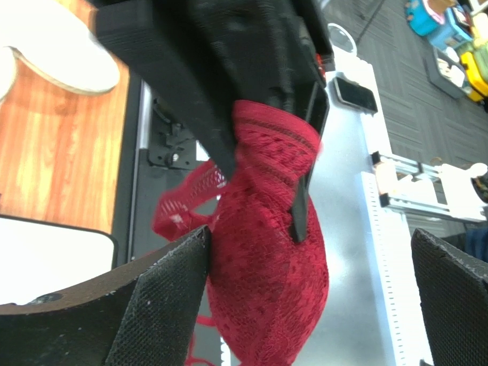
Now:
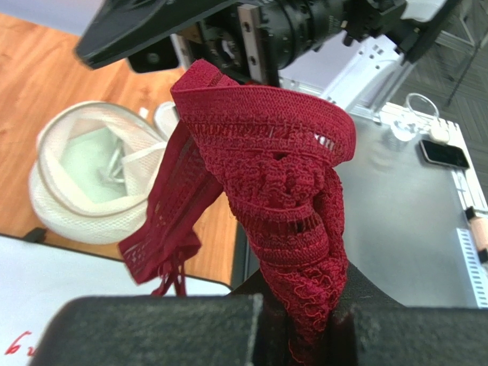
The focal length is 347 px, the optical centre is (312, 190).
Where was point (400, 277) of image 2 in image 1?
hidden
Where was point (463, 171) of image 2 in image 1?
[372, 115]
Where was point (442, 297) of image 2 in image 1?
[345, 240]
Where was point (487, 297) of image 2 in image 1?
[383, 239]
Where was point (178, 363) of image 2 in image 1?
on the gripper
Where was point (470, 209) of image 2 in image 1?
[375, 154]
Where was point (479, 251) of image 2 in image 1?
[381, 195]
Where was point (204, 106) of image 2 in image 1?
moved
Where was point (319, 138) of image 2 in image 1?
moved
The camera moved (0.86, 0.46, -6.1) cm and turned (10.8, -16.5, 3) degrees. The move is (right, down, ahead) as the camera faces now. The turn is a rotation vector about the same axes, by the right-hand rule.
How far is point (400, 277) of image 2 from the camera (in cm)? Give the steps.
Match in image 1: hidden, so can't triangulate
Estimated depth ≈ 65.7 cm
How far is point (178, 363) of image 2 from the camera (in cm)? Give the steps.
Match in image 1: it moves with the camera, so can't triangulate
Estimated depth ≈ 3.0 cm
